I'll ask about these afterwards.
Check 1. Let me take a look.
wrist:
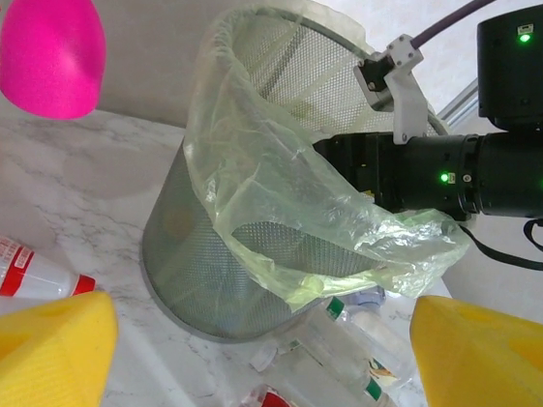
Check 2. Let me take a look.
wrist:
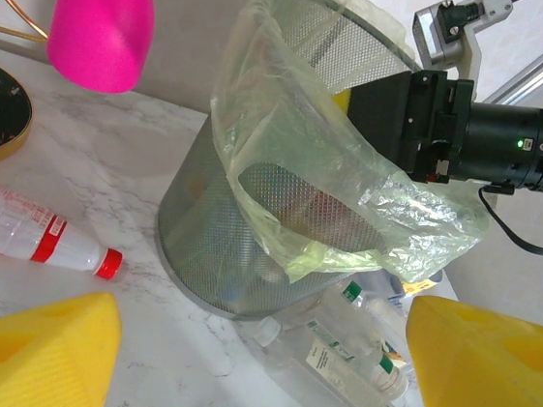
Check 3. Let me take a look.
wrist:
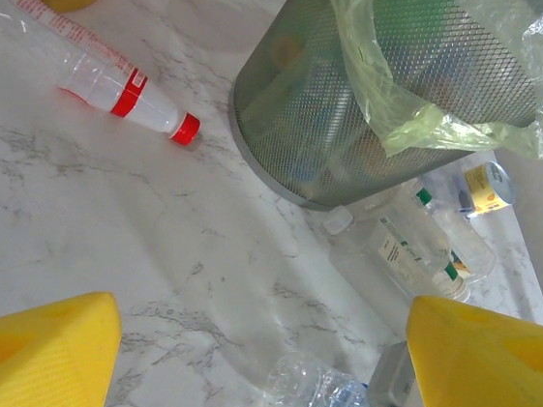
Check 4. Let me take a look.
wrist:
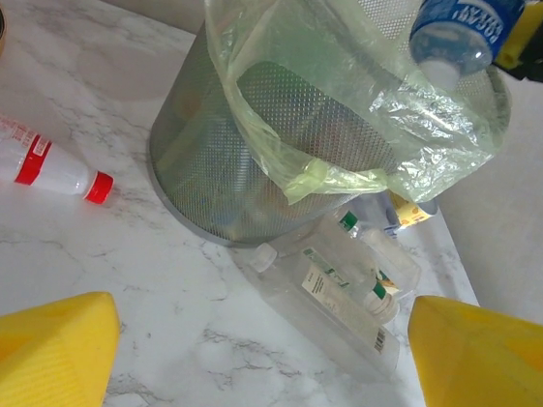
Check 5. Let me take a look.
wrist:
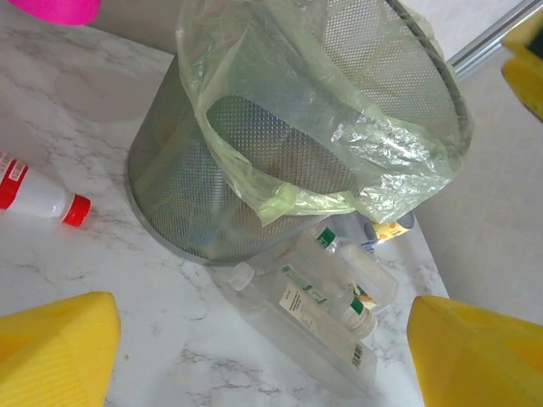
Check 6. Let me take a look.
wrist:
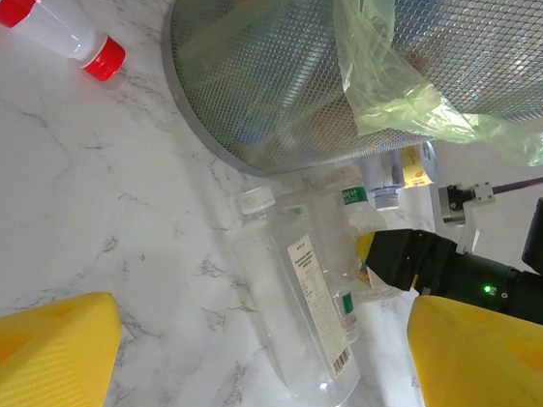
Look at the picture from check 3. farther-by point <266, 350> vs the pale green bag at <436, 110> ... 9 centimeters
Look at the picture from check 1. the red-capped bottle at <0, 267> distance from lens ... 32 centimeters
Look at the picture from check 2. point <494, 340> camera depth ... 7 centimeters
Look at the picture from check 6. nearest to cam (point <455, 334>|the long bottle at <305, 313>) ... point <455, 334>
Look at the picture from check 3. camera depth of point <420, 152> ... 31 centimeters
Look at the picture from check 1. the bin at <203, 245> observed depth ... 33 centimeters
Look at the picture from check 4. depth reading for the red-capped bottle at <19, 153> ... 30 centimeters
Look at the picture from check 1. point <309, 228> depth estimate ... 22 centimeters
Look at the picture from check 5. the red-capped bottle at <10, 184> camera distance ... 31 centimeters
